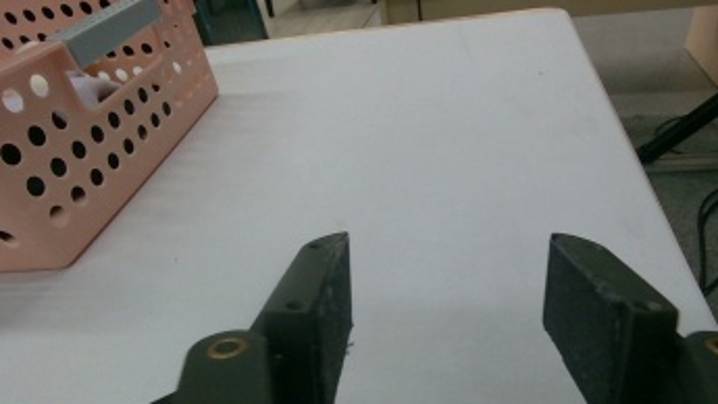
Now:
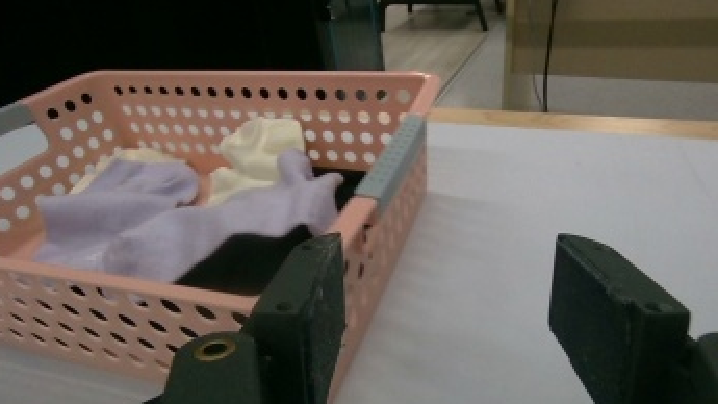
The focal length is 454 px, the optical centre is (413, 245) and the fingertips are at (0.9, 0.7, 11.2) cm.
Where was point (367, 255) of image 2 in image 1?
[100, 118]
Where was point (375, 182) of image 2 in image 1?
[70, 32]
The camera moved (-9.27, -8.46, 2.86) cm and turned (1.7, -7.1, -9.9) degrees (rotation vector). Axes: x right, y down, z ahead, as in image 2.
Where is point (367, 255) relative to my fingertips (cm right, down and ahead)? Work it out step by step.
Same point in image 1: (100, 118)
Lens distortion: small
Corrected for the turn = (100, 118) rotated by (-1.7, 7.1, 9.9) degrees = (201, 97)
Parallax in x = 201 - 367 = -166 px
Pixels from centre = 201 - 413 = -212 px
Depth = (focal length · move right - pixels from centre · move ahead) / parallax = (454 · (-9.27) - (-212) · 2.86) / (-166) = (-4208.58 - (-606.32)) / (-166) = -3602.26 / (-166) = 21.7 cm
Right of the camera = (x - centre x) · depth / focal length = (367 - 413) · 21.7 / 454 = -2.2 cm
Down from the camera = (y - centre y) · depth / focal length = (255 - 245) · 21.7 / 454 = 0.5 cm
Offset = (right, down, depth) - fingertips = (-2.2, 0.5, 21.7) - (0.9, 0.7, 11.2) = (-3.1, -0.2, 10.5) cm
Between the fingers? no
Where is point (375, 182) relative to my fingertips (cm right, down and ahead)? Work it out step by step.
Same point in image 1: (70, 32)
Lens distortion: small
Corrected for the turn = (70, 32) rotated by (-1.7, 7.1, 9.9) degrees = (191, 17)
Parallax in x = 191 - 375 = -184 px
Pixels from centre = 191 - 413 = -222 px
Depth = (focal length · move right - pixels from centre · move ahead) / parallax = (454 · (-9.27) - (-222) · 2.86) / (-184) = (-4208.58 - (-634.92)) / (-184) = -3573.66 / (-184) = 19.4 cm
Right of the camera = (x - centre x) · depth / focal length = (375 - 413) · 19.4 / 454 = -1.6 cm
Down from the camera = (y - centre y) · depth / focal length = (182 - 245) · 19.4 / 454 = -2.7 cm
Offset = (right, down, depth) - fingertips = (-1.6, -2.7, 19.4) - (0.9, 0.7, 11.2) = (-2.5, -3.4, 8.2) cm
Between the fingers? no
